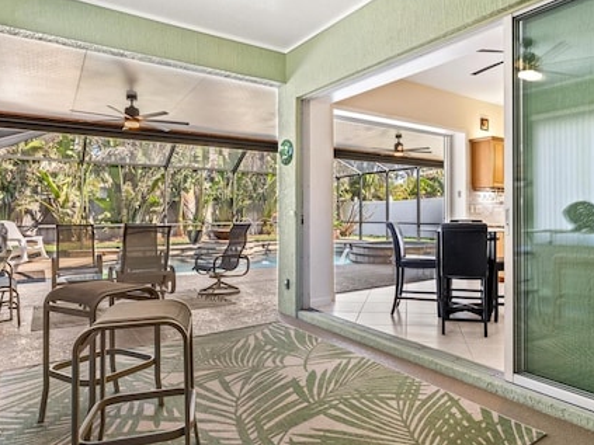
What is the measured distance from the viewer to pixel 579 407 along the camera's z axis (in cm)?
208

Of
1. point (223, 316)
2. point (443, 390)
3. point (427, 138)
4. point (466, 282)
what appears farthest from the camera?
point (427, 138)

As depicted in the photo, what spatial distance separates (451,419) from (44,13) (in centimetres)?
410

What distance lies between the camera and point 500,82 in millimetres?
5388

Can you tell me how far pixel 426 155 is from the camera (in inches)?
404

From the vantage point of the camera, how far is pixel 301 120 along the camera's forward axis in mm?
4671

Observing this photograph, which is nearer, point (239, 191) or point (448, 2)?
point (448, 2)

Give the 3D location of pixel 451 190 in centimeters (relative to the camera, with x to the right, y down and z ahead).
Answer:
(233, -48, 638)

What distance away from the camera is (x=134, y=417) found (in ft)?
7.85

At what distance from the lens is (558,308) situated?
87.9 inches

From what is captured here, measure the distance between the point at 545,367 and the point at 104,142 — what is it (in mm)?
9721

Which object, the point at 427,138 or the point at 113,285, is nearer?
the point at 113,285

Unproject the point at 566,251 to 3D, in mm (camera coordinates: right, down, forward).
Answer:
(1437, 158, 2192)

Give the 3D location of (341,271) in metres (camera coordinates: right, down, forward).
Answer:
(0.84, 0.89, 7.98)

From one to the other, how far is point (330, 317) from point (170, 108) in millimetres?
4614

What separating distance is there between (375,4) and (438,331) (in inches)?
109

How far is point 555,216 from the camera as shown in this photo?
88.3 inches

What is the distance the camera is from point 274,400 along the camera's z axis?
2.51 metres

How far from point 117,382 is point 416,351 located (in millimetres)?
1963

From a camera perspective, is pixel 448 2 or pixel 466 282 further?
pixel 466 282

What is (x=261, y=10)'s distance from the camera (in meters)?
3.88

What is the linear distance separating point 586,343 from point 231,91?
5.15 metres

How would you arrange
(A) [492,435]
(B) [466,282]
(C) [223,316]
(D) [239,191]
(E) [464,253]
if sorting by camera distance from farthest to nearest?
(D) [239,191], (B) [466,282], (C) [223,316], (E) [464,253], (A) [492,435]
